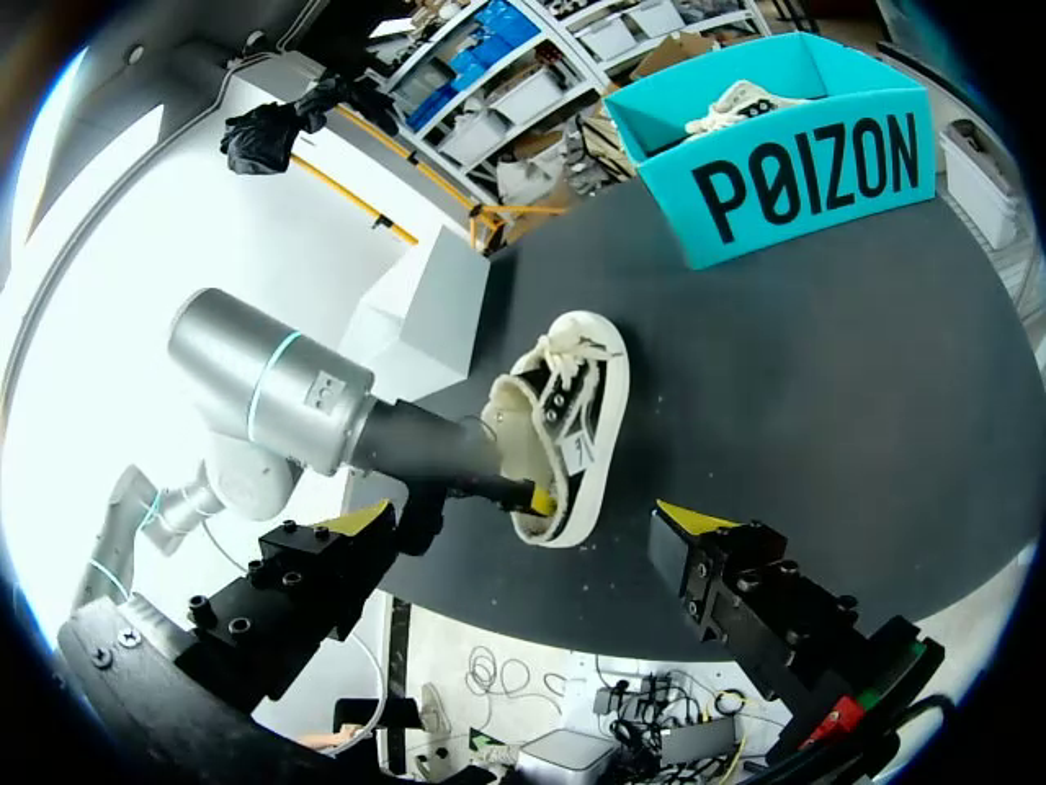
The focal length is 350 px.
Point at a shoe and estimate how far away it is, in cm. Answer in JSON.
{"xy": [553, 412], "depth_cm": 31.5}
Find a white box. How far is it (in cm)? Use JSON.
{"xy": [540, 90], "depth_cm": 146.0}
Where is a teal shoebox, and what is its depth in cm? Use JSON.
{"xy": [749, 188], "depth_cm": 24.1}
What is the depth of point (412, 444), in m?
0.248
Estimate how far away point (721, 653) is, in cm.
18.0
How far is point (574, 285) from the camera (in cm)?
49.3
